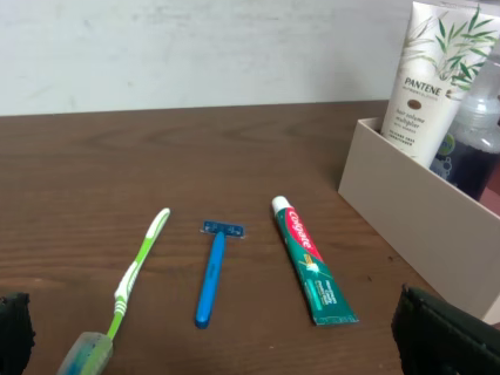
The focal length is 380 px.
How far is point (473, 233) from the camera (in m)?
0.275
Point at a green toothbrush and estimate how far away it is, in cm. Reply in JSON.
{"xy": [89, 354], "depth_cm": 24.7}
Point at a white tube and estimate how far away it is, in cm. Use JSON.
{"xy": [454, 29], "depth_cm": 29.3}
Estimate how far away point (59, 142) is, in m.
0.513
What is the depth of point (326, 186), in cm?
44.7
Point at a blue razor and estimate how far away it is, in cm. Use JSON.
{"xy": [215, 227], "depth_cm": 36.6}
